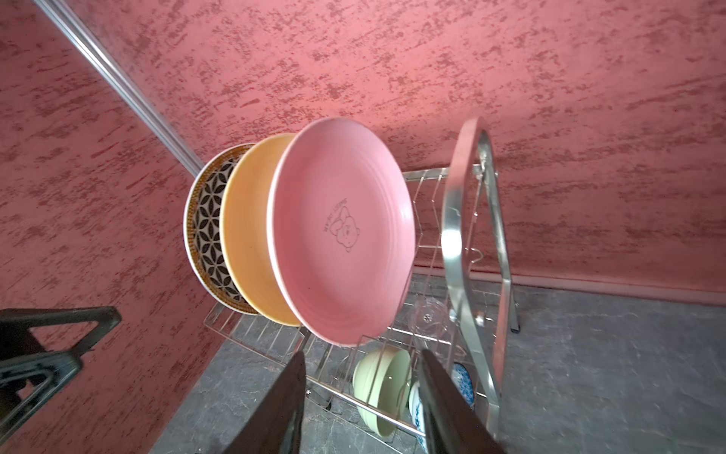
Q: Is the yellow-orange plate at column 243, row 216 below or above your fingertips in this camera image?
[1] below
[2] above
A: [2] above
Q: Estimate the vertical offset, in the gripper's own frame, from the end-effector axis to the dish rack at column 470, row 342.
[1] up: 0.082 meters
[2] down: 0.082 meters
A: [2] down: 0.082 meters
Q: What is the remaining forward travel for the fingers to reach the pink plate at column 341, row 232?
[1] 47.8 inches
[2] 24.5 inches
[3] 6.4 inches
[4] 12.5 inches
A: [3] 6.4 inches
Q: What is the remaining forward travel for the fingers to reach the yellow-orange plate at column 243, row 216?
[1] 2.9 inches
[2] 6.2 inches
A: [2] 6.2 inches
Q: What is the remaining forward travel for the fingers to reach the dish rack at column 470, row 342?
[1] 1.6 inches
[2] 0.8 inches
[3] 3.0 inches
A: [3] 3.0 inches
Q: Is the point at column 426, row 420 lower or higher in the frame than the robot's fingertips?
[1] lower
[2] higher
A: [1] lower
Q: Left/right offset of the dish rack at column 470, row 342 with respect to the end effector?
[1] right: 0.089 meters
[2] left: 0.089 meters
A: [1] right: 0.089 meters
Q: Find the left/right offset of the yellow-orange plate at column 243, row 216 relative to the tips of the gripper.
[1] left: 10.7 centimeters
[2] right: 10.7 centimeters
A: [1] left: 10.7 centimeters
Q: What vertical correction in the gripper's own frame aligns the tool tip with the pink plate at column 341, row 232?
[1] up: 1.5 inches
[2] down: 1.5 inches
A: [2] down: 1.5 inches
